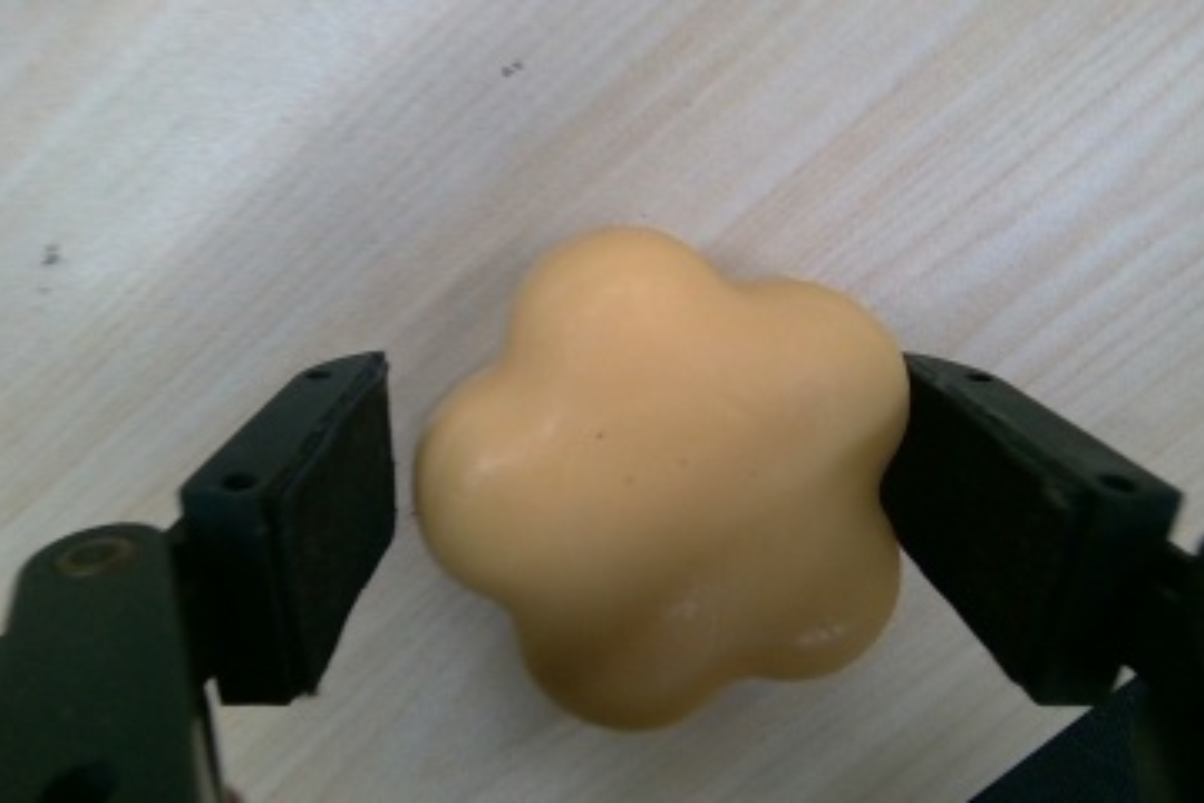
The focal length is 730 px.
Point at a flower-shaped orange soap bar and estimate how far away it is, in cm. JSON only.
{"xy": [653, 460], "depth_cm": 7.6}
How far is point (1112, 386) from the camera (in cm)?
11.9
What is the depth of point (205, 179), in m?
0.112
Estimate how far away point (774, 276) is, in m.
0.115
